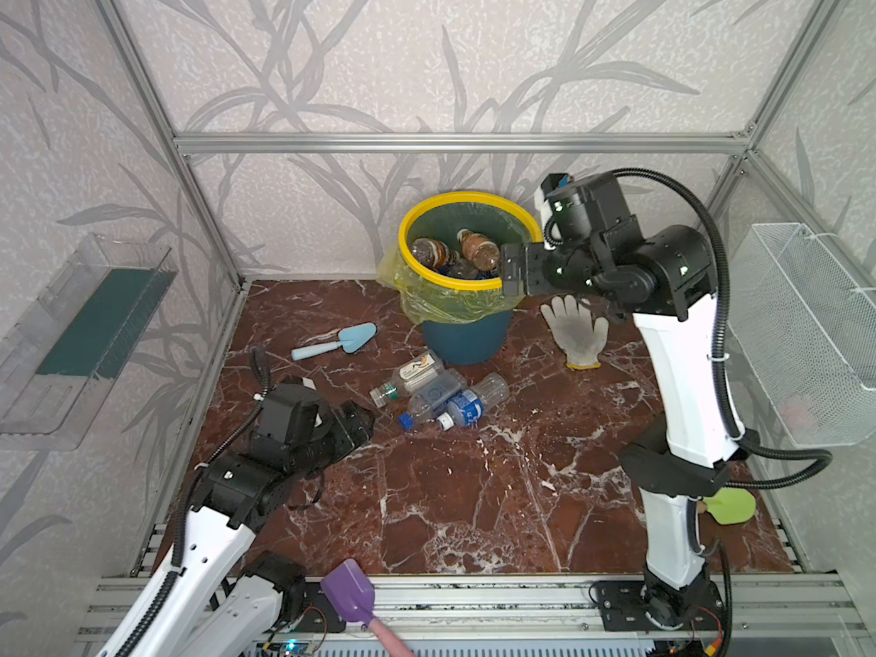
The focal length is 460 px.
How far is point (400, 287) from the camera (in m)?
0.88
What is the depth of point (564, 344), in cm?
109.3
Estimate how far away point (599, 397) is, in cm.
101.0
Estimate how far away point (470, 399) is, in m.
0.93
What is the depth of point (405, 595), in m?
0.78
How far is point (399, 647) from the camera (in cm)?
70.5
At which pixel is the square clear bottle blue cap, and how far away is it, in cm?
(423, 404), 94.1 cm
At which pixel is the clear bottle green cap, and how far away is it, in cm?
(429, 363), 98.9 cm
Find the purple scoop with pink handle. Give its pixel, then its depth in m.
(346, 586), 0.761 m
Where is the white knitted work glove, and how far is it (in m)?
(581, 337), 1.105 m
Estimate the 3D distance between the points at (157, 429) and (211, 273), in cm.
41.3
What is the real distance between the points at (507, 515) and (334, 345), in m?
0.54
